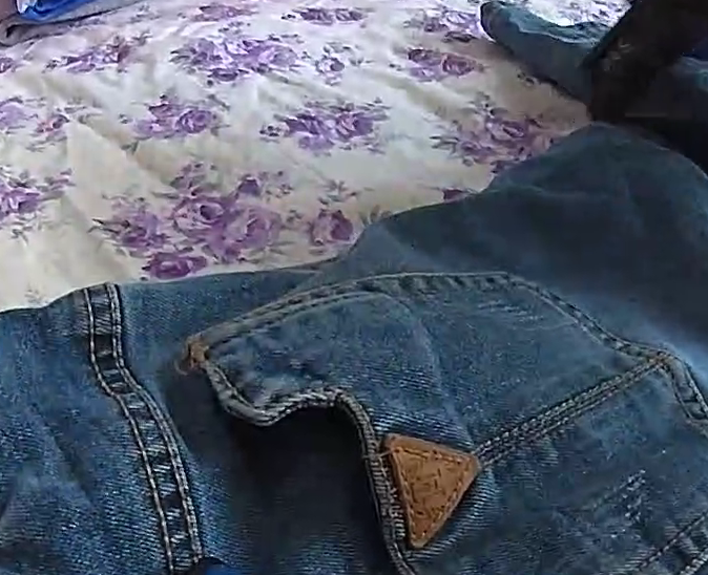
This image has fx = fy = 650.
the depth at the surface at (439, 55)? 39.3 cm
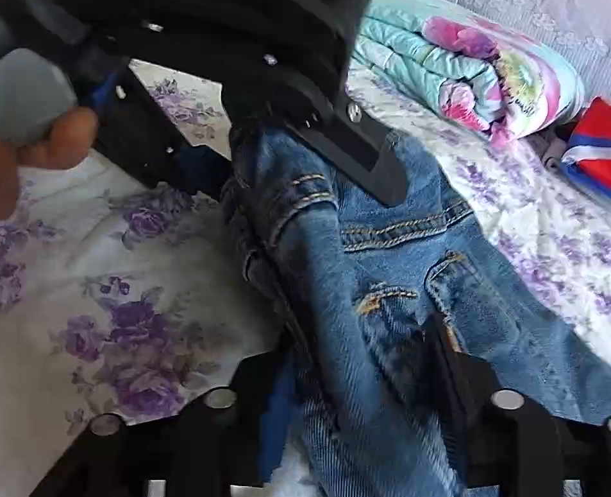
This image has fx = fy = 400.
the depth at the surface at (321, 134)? 11.2 cm
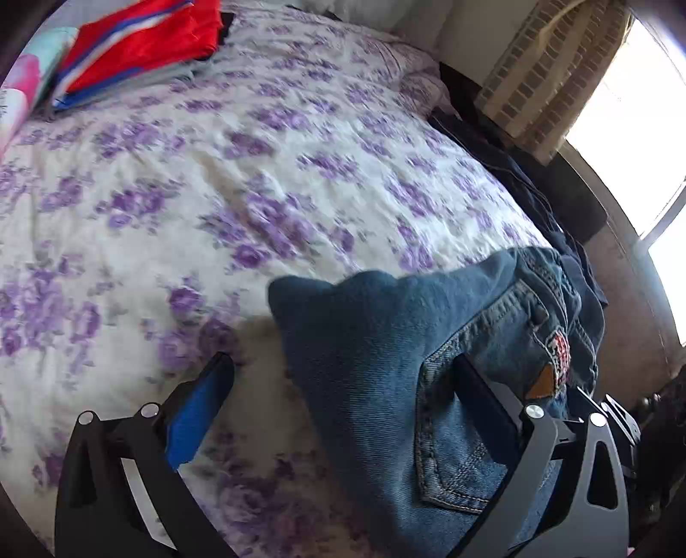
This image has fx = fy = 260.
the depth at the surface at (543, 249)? 16.6 cm
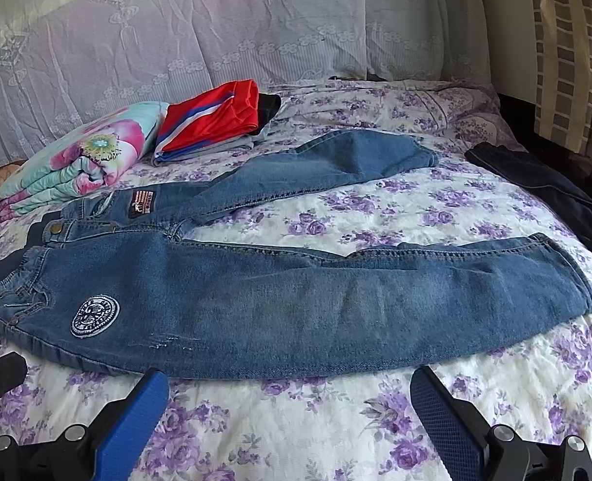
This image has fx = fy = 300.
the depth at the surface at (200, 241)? 32.0 cm
